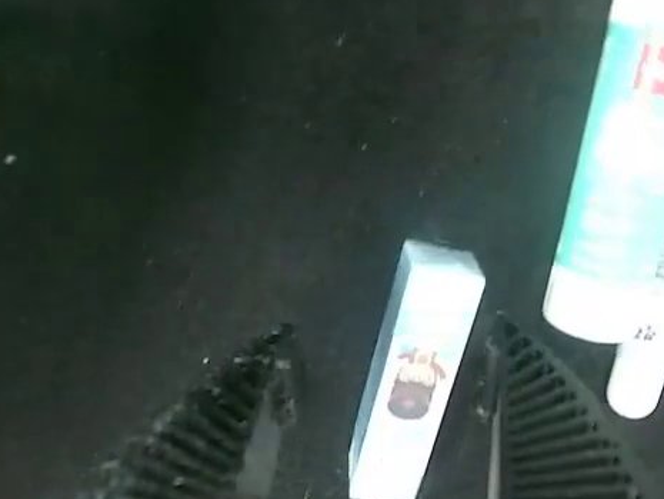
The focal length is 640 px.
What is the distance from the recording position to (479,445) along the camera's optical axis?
6.29 inches

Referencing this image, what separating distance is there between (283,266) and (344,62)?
46mm

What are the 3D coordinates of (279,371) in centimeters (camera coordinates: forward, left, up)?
(11.8, 1.0, -2.2)

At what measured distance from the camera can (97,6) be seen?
0.129 meters

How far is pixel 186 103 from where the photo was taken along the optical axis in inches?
5.28

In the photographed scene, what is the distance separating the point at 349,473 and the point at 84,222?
88 mm

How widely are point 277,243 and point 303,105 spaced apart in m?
0.031

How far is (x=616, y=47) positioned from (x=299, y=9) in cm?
6.0

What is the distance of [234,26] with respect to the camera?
0.421 feet

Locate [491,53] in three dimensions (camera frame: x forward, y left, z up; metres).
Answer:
(0.126, -0.032, 0.039)

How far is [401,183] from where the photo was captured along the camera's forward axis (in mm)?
137

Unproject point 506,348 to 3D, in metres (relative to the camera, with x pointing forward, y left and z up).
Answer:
(0.116, -0.032, -0.018)

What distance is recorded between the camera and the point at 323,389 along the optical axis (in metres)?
0.157

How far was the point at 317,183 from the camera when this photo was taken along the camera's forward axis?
0.453 feet

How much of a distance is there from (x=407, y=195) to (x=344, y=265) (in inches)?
0.84

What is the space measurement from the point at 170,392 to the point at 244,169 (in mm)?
59

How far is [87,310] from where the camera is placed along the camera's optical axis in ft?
0.500

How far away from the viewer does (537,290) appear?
0.144 meters
